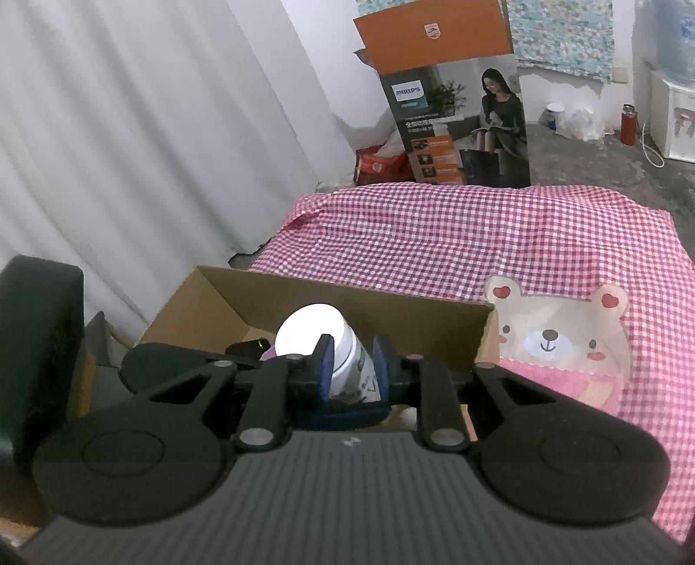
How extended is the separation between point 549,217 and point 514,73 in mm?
555

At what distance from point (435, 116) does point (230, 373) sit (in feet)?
3.039

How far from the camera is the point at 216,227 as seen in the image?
129.3 centimetres

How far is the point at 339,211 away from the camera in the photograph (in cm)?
49.3

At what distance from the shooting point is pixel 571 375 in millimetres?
221

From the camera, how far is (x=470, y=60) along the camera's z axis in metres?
0.663

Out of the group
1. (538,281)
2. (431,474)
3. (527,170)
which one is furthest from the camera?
(527,170)

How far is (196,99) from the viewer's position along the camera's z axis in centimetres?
108.0

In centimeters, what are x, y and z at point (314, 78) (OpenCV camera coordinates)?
(-17.3, -83.3, 123.1)

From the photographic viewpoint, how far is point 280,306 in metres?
0.321

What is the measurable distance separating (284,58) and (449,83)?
85.1 centimetres

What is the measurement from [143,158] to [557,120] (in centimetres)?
169.9

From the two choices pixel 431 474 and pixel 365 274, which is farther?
pixel 365 274

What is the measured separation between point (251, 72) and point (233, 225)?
716mm

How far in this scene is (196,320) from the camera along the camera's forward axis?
34.3 centimetres

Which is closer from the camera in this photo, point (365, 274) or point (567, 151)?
point (365, 274)

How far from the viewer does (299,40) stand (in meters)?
1.122

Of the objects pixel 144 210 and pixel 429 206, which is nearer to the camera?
pixel 429 206

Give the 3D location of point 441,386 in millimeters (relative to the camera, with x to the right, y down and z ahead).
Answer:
(23, 31, 79)

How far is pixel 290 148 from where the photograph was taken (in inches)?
57.72

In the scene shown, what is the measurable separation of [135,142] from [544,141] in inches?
66.05

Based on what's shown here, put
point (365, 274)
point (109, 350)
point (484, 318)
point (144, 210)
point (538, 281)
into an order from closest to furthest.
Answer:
point (484, 318) < point (538, 281) < point (365, 274) < point (109, 350) < point (144, 210)

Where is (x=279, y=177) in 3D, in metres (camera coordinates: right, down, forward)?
(-0.352, -0.434, 1.459)
